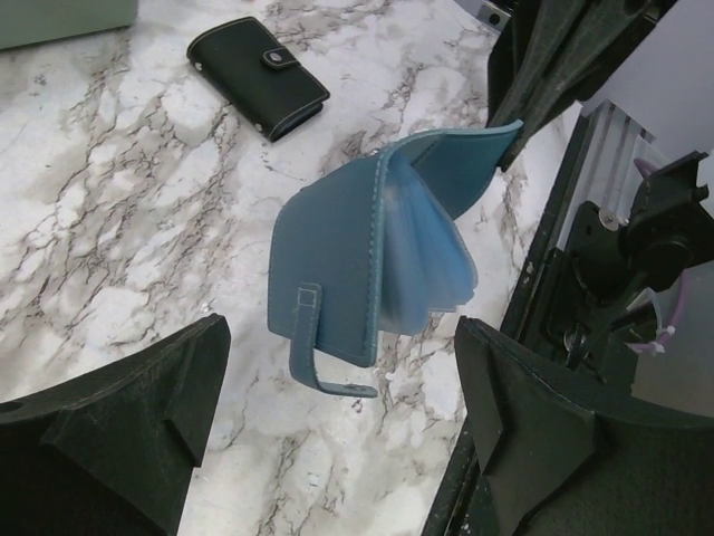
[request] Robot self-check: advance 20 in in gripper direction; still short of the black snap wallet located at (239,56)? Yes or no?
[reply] no
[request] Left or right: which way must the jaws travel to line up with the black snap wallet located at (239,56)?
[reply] left
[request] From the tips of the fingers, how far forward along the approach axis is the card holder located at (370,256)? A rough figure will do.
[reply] ~2 cm
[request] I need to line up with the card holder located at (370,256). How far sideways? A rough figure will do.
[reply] right: 1 cm
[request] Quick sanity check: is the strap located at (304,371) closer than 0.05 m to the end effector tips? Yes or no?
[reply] yes
